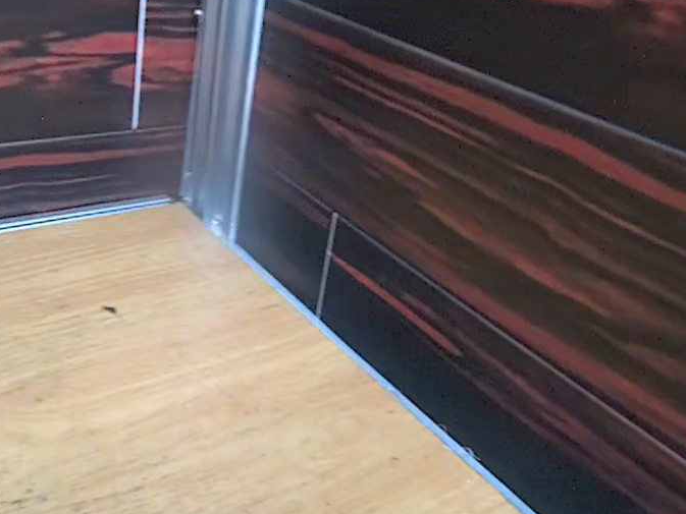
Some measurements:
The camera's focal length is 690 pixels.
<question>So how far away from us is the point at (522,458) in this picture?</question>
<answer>39.4 cm</answer>
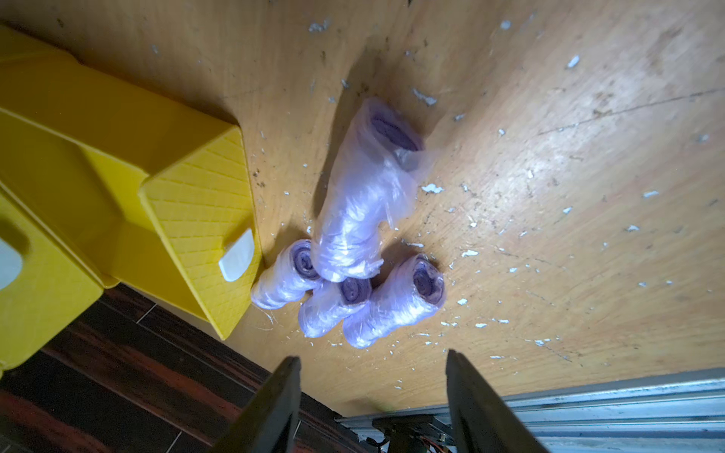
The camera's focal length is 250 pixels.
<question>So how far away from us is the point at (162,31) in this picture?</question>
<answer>14.0 cm</answer>
